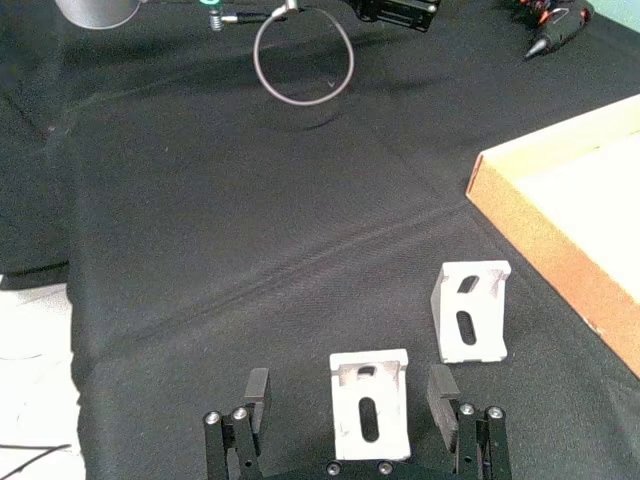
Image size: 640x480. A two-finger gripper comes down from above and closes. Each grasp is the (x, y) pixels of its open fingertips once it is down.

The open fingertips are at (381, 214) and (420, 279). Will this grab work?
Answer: No

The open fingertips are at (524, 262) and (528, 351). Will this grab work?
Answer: No

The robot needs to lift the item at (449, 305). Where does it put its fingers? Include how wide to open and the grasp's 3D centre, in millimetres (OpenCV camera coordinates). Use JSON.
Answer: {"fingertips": [[418, 318], [517, 315]], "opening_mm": 57, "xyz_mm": [84, 43, 223]}

